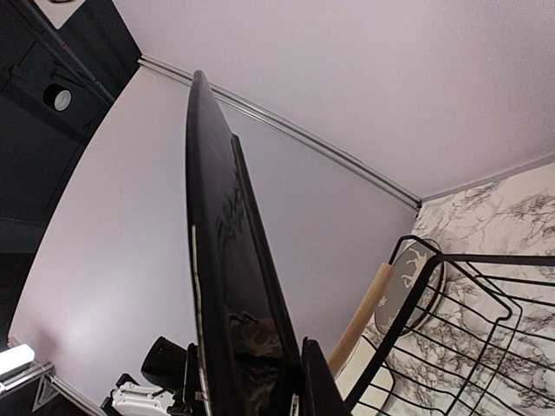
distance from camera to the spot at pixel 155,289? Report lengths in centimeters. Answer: The camera sees the spot at pixel 155,289 at a depth of 74.3 cm.
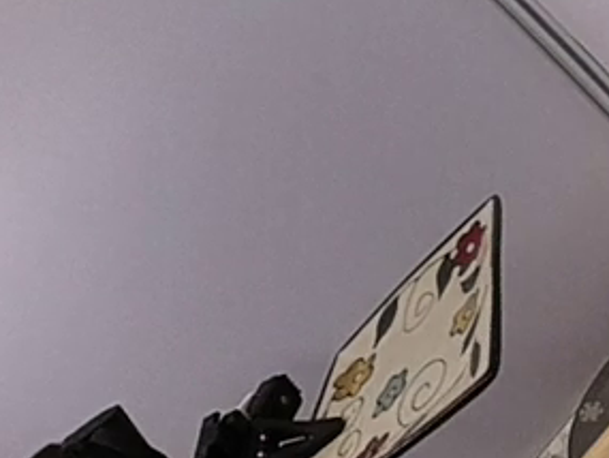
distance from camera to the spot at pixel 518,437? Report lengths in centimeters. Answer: The camera sees the spot at pixel 518,437 at a depth of 81.9 cm.
